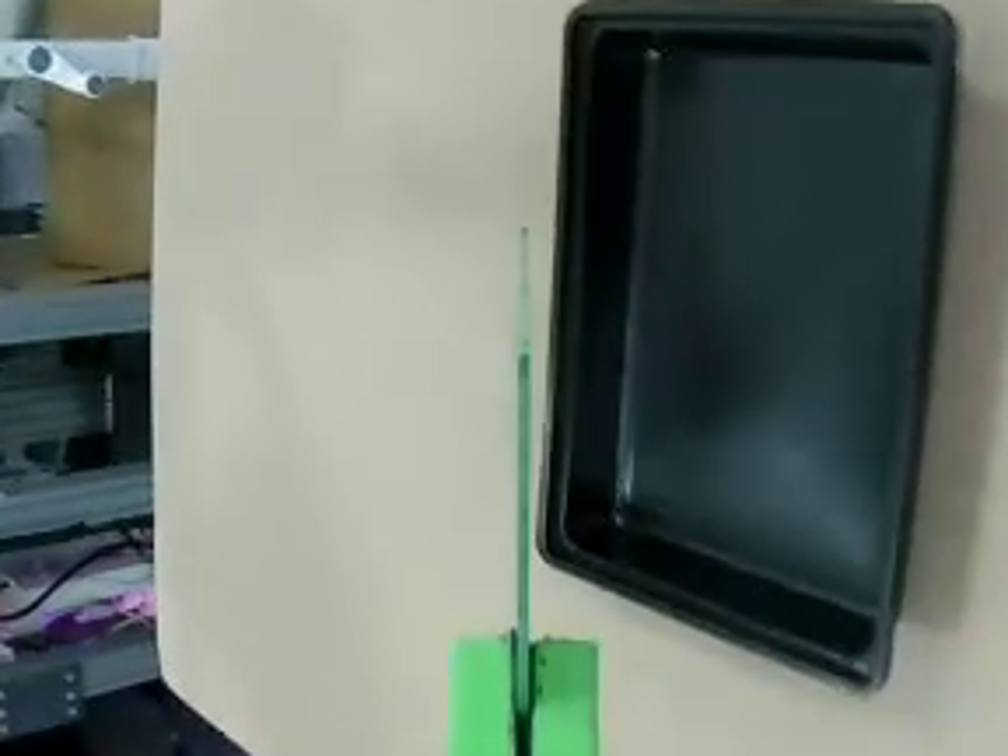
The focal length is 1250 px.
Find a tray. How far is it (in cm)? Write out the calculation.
Pixel: (757, 145)
Edges: (730, 635), (763, 2)
Apparent size = sqrt((763 - 730)**2 + (635 - 2)**2) = 634 px
Real size ~ 18.9 cm
Distance = focal length * real size / apparent size = 1250 * 18.9 / 634 = 37.3 cm
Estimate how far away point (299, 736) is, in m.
0.616
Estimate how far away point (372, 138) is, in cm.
51.9
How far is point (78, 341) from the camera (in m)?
2.232
